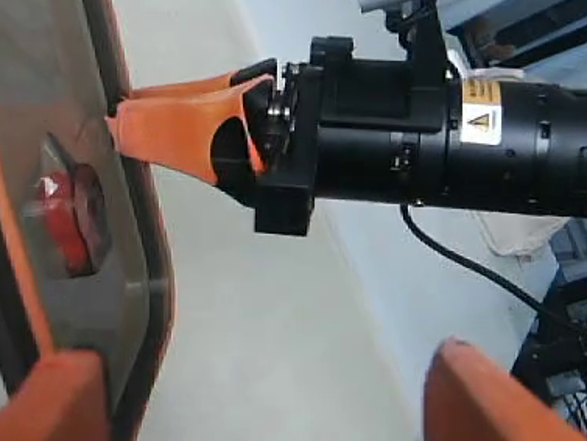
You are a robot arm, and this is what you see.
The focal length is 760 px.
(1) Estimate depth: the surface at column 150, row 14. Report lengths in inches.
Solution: ~30.3 inches
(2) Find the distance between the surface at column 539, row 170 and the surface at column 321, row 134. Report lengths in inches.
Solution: ~3.6 inches
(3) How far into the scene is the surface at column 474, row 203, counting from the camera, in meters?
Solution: ~0.333 meters
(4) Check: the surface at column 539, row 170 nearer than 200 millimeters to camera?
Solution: no
